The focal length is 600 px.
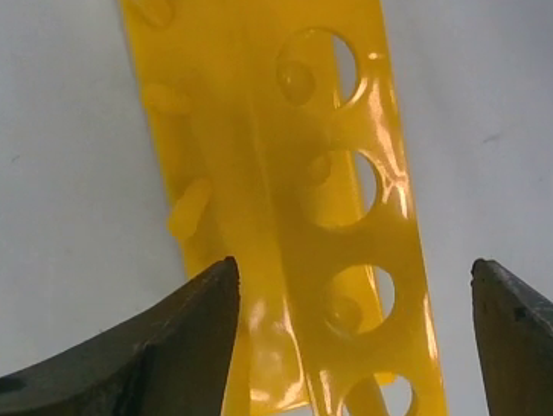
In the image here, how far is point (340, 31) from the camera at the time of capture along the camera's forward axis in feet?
0.51

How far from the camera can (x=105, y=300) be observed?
0.25 metres

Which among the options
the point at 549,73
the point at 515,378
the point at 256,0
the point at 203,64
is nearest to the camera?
the point at 515,378

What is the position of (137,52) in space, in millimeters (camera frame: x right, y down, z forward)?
(-51, -58, 231)

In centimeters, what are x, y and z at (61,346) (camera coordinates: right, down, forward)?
(-8.5, 5.6, 25.2)

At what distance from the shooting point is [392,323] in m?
0.17

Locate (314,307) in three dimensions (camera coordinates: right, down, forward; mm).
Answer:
(11, 27, 164)

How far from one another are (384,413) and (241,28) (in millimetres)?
114

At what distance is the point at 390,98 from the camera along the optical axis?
0.518ft

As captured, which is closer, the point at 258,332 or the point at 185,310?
the point at 185,310

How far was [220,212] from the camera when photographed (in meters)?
0.23

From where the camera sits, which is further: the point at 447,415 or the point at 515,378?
the point at 447,415

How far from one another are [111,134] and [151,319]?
0.14 metres

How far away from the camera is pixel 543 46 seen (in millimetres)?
245

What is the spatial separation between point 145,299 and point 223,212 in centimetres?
5.1

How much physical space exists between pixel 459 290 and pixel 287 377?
0.09 meters

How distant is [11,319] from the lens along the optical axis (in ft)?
0.82

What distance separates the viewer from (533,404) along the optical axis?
0.302ft

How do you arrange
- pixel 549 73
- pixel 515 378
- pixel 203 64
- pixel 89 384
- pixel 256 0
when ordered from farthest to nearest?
pixel 549 73 > pixel 203 64 > pixel 256 0 > pixel 515 378 > pixel 89 384

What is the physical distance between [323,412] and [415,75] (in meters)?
0.14

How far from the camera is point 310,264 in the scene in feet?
0.53

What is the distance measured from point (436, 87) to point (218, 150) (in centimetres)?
9.5

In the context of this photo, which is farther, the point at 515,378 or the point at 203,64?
the point at 203,64
